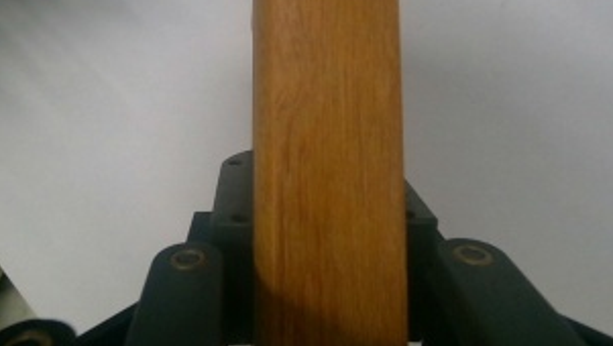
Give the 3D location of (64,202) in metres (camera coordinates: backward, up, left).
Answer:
(-0.231, -0.016, 0.132)

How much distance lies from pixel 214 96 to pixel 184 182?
4.6 cm

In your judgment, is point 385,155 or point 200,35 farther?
point 200,35

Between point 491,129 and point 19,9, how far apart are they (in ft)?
0.889

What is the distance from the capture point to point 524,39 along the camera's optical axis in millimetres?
198

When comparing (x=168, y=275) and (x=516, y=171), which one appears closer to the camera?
(x=168, y=275)

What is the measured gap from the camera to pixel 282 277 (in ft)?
0.231

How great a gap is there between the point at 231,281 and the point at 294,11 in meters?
0.048

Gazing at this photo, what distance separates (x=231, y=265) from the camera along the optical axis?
3.15 inches

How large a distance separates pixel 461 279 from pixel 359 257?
15 millimetres

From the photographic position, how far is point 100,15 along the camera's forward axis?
0.238 m

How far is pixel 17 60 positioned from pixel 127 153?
98 millimetres

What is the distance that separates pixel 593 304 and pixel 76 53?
0.903 feet

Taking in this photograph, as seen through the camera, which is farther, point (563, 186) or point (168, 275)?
point (563, 186)

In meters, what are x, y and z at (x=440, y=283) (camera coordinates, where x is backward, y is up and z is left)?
(-0.074, -0.018, -0.021)

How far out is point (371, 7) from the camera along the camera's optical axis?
71 millimetres

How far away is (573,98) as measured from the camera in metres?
0.193

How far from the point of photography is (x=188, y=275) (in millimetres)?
68

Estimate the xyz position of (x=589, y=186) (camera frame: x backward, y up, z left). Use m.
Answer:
(-0.189, -0.005, -0.113)

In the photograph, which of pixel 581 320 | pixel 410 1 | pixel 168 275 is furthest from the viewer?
pixel 410 1

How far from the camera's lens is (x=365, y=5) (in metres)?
0.071

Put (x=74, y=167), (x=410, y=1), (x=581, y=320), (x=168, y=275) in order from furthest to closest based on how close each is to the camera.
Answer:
(x=74, y=167) > (x=410, y=1) > (x=581, y=320) > (x=168, y=275)

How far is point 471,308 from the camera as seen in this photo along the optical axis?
0.064 meters
